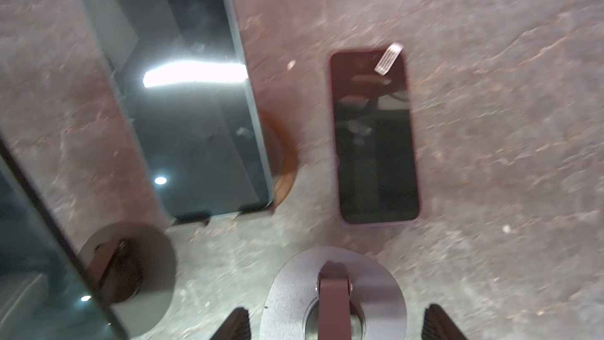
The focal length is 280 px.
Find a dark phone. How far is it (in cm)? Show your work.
Pixel: (376, 176)
Edges: (368, 49), (380, 222)
Size in pixels = √((380 − 368)² + (222 − 49)²) = 173 px
Physical size ≈ 14.4 cm
Distance = focal length × physical size / size in pixels = 280 × 14.4 / 173 = 23.3 cm
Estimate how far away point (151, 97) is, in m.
0.154
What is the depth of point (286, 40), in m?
0.270
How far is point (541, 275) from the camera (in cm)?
23.2
